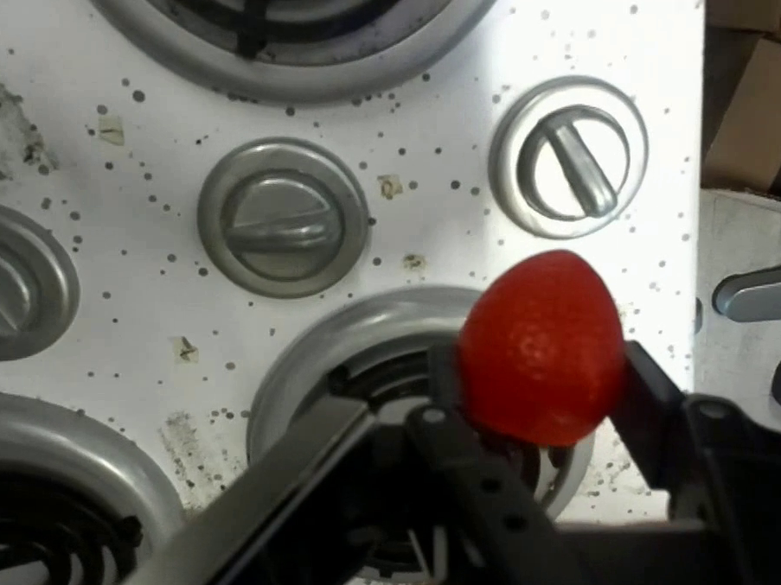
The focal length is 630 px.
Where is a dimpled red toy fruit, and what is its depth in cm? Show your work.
Pixel: (541, 333)
Edge pixels: (535, 255), (546, 446)
Size in pixels = sqrt((546 - 535)**2 + (446 - 255)**2) = 191 px
Actual size ~ 4.9 cm
Distance from the camera = focal length * actual size / size in pixels = 630 * 4.9 / 191 = 16.2 cm
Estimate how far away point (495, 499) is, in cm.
9.2
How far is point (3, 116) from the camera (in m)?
0.188
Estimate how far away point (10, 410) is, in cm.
21.7
